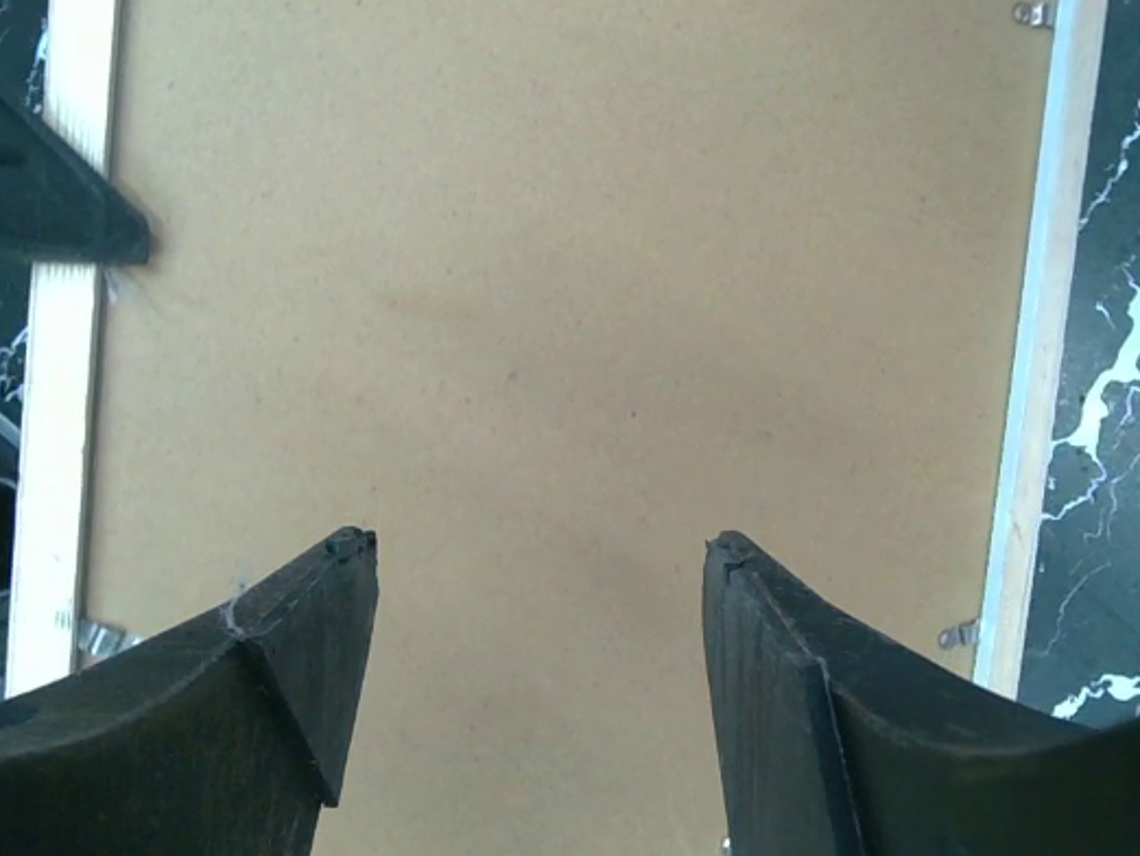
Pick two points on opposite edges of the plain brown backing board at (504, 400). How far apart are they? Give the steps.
True size ≈ 29.6 cm
Edge pixels: (100, 376), (998, 430)
Apparent size = √((998 - 100)² + (430 - 376)²) = 900 px
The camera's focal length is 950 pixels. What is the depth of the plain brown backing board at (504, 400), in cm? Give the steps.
Distance from the camera = focal length × true size / apparent size = 950 × 29.6 / 900 = 31.2 cm
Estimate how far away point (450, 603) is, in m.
0.283
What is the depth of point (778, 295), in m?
0.314
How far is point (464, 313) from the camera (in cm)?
28.0
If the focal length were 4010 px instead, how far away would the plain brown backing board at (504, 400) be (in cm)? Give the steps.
Distance from the camera = focal length × true size / apparent size = 4010 × 29.6 / 900 = 131.9 cm
